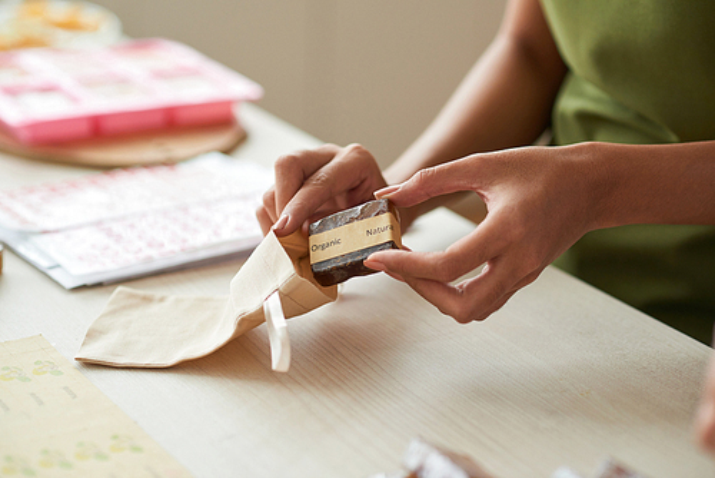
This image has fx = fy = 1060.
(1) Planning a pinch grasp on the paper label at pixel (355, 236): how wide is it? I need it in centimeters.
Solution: 1.7
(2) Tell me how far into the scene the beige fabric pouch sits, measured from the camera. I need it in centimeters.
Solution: 68.5
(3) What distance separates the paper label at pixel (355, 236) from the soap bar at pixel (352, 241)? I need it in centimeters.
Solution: 0.3
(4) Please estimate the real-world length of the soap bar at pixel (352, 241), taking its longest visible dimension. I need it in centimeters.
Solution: 6.2
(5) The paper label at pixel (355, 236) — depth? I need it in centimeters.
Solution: 63.4
